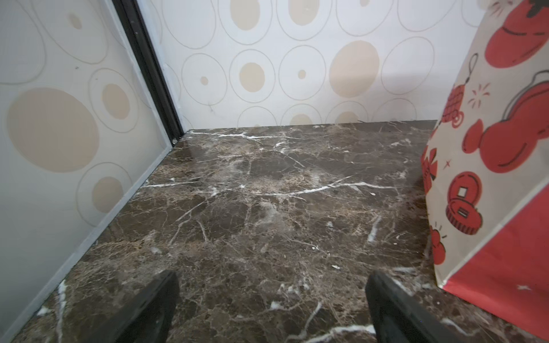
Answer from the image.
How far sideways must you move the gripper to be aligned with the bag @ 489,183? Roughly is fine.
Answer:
It comes to 16 cm right.
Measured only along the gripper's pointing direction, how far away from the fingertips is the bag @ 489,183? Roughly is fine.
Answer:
Still 6 cm.
